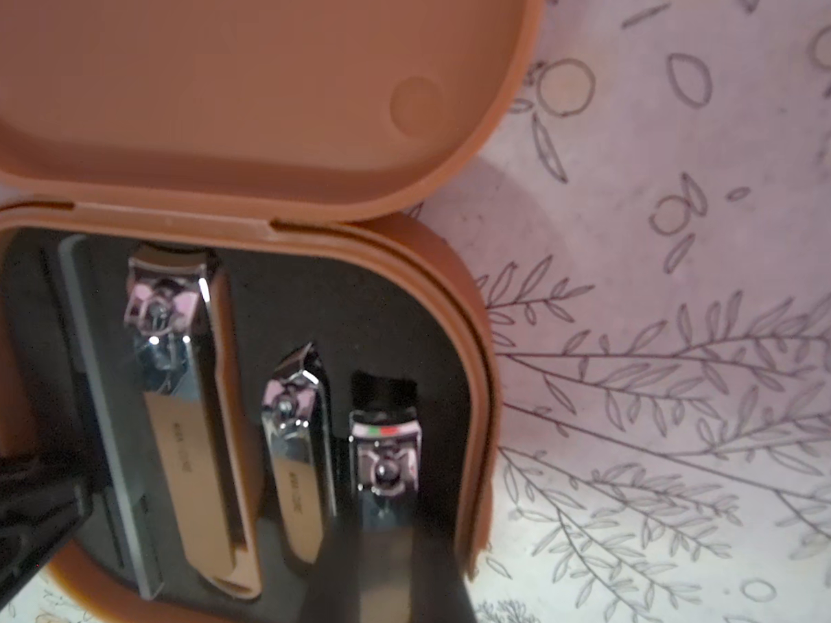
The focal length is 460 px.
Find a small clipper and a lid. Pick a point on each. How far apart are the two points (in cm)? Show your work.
Small clipper: at (296, 400), depth ≈ 8.8 cm
Lid: at (255, 48), depth ≈ 7.1 cm
Offset in the image plane ≈ 5.4 cm
Depth offset = 8.8 - 7.1 = 1.7 cm
Distance = √(offset in the image plane² + depth offset²) = √(5.4² + 1.7²) = 5.7 cm
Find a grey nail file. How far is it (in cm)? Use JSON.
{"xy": [123, 442], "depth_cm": 10.3}
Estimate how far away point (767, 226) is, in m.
0.075
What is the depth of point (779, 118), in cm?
6.9
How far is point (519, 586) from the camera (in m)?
0.113
